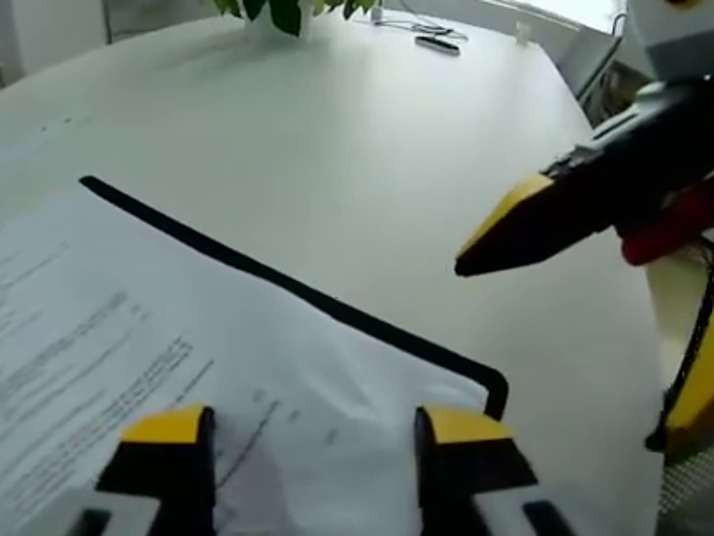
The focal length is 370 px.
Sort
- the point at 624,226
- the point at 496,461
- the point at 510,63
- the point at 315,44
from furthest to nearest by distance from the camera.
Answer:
the point at 510,63, the point at 315,44, the point at 624,226, the point at 496,461

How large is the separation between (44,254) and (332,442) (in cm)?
19.3

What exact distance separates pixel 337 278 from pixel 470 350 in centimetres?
7.4

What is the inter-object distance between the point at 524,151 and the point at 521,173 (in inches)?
2.28

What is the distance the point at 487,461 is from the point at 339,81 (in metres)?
0.452

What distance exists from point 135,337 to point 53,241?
0.105 meters

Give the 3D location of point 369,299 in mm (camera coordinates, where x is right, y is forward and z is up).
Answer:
(6, 177, -15)

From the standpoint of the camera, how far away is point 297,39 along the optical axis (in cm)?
63.8

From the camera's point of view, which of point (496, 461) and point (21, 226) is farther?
point (21, 226)

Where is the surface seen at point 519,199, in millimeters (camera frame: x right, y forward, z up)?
(57, 118, 23)

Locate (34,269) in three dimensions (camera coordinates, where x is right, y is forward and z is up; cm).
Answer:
(-18.2, 15.0, -0.5)

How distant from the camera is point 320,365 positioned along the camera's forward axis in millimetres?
139

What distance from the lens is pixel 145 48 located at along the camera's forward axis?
2.060 ft

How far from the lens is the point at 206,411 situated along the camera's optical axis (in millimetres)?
106

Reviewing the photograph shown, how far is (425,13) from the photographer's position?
1778 millimetres

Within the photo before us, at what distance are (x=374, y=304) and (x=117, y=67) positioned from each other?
68.0 cm

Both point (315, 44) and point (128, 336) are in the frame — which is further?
point (315, 44)

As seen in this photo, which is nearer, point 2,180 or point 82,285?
point 82,285

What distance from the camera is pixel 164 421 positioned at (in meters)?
0.089

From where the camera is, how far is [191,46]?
1.973 ft

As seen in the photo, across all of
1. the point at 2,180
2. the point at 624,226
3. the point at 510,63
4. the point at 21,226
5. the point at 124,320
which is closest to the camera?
the point at 624,226

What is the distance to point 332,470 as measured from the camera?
0.109 m

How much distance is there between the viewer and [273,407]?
12.4 cm
